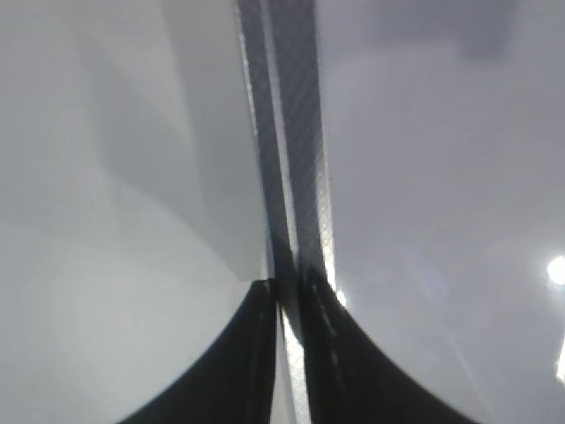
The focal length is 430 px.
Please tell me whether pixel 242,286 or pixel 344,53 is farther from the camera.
Pixel 242,286.
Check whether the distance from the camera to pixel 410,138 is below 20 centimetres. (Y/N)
Y
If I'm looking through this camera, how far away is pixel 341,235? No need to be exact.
It's roughly 12 centimetres from the lens.
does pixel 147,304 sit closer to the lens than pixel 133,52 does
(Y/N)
N
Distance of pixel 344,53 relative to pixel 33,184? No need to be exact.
Just about 8 centimetres.
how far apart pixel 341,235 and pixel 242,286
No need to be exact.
The distance is about 3 centimetres.
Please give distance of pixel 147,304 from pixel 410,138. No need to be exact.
About 9 centimetres.
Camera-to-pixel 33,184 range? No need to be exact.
It's roughly 11 centimetres from the lens.
